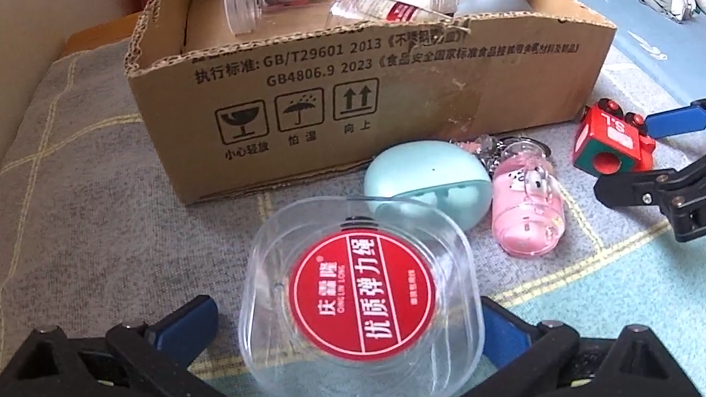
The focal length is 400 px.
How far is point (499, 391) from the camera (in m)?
0.064
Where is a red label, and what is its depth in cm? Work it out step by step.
Pixel: (363, 289)
Edge pixels: (290, 286), (434, 303)
Apparent size = √((434 − 290)² + (303 − 286)²) = 145 px
Actual size ≈ 4.4 cm
Depth = focal length × actual size / apparent size = 400 × 4.4 / 145 = 12.1 cm
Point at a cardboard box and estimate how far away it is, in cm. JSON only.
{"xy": [371, 87], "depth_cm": 16.2}
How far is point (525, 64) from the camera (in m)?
0.177
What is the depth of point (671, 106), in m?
0.266
